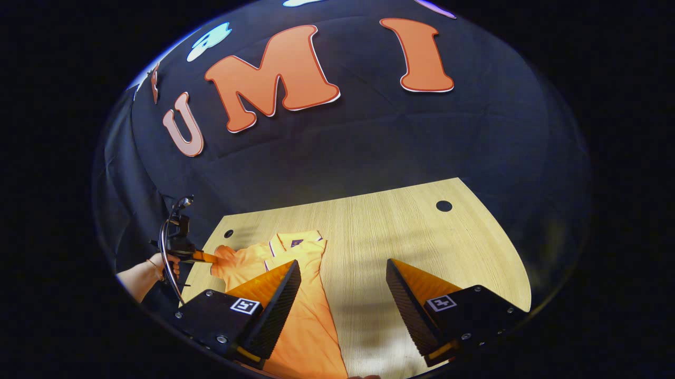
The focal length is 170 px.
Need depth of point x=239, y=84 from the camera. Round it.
31 centimeters

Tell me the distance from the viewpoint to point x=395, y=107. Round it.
37 centimeters

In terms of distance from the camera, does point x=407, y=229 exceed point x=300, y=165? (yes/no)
no

